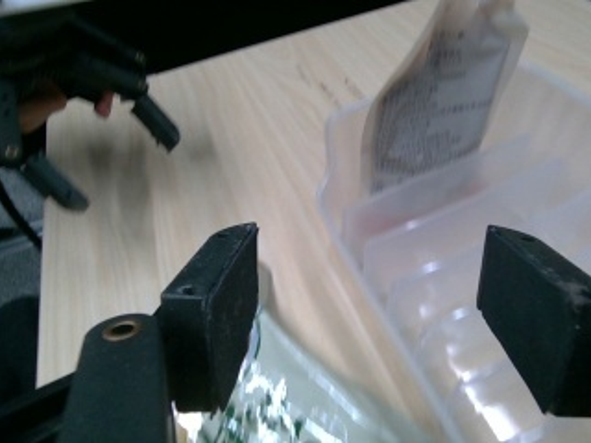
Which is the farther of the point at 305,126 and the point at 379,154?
the point at 305,126

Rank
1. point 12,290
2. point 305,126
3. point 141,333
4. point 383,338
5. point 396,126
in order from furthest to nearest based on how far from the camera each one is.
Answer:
point 12,290 → point 305,126 → point 383,338 → point 396,126 → point 141,333

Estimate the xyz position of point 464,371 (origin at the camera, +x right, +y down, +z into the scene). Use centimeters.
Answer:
(9.1, 8.1, 20.8)

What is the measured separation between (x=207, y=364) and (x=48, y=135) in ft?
1.38

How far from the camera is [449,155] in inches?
8.54

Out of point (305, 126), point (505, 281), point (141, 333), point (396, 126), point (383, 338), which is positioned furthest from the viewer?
point (305, 126)

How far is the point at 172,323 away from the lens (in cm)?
6.9

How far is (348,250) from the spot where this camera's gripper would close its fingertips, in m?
0.10

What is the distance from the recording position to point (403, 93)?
0.18m

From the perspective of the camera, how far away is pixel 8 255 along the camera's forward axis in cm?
115.8

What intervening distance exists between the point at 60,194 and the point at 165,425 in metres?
0.24

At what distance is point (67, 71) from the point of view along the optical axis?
0.28 metres

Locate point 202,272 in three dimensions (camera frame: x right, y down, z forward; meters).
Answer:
(-0.017, 0.010, 0.077)

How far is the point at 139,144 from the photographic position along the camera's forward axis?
379 millimetres

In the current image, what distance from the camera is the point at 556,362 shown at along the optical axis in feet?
0.22

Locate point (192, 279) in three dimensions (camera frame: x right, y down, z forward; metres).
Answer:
(-0.018, 0.011, 0.074)

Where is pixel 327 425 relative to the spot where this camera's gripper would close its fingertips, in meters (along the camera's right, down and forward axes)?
(-0.003, 0.093, 0.084)

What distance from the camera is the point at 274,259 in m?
0.28

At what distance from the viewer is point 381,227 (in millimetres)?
230

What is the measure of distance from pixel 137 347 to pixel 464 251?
228 millimetres

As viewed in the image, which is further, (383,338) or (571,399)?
(383,338)

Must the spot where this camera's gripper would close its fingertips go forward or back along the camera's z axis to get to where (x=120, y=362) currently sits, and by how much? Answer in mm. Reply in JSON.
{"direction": "back", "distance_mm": 52}

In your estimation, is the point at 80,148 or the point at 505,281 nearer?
the point at 505,281

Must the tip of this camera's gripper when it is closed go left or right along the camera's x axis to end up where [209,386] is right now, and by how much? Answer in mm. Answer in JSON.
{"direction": "left", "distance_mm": 34}

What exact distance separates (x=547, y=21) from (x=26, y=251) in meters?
1.29

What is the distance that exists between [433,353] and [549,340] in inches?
6.29

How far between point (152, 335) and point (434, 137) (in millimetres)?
184
